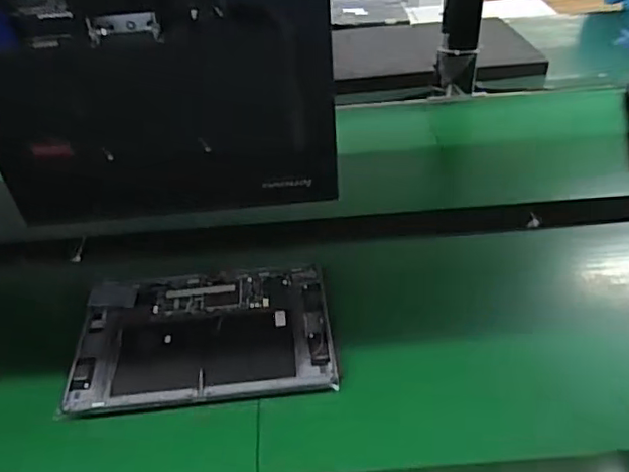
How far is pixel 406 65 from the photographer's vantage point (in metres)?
1.09

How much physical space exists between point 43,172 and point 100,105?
11.5cm

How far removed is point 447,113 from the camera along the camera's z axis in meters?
0.96

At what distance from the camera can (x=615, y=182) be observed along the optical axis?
82.4cm

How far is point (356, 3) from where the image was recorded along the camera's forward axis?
1.42 m

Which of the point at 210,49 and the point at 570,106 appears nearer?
the point at 210,49

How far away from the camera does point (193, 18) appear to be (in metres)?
0.53

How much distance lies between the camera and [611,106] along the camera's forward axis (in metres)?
0.88

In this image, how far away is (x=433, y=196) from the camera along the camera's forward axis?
936mm

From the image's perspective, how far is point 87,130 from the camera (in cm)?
57.1

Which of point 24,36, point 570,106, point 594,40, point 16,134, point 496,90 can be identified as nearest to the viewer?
point 24,36

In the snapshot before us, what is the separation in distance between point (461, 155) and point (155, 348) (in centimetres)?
58.4

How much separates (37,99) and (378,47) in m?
0.70

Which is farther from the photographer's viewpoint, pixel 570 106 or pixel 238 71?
pixel 570 106

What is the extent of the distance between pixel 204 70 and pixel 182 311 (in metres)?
0.25

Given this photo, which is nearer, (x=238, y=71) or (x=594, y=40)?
(x=238, y=71)

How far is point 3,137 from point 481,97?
0.71 metres

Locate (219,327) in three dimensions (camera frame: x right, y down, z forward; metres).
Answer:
(-0.099, 0.095, 0.599)

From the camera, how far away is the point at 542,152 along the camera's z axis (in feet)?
2.94

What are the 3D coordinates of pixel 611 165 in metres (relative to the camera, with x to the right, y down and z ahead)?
(0.434, -0.102, 0.842)

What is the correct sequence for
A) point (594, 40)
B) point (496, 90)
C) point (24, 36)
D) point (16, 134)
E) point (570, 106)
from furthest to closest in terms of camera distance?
1. point (594, 40)
2. point (496, 90)
3. point (570, 106)
4. point (16, 134)
5. point (24, 36)

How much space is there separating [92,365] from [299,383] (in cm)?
21.1

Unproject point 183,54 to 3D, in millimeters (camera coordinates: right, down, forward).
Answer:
(-123, -171, 543)
